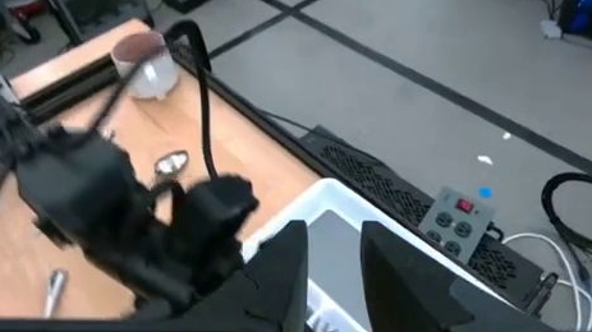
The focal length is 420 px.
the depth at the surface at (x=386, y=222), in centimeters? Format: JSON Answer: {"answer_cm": 50.1}
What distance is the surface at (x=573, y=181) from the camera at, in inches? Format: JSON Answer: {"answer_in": 57.1}
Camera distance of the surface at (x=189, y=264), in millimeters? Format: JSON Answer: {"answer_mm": 284}
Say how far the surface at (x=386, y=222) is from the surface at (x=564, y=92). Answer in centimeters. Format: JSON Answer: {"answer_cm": 181.4}
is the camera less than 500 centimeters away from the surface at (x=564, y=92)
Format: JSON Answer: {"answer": true}
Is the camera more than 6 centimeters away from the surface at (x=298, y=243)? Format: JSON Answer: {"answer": true}
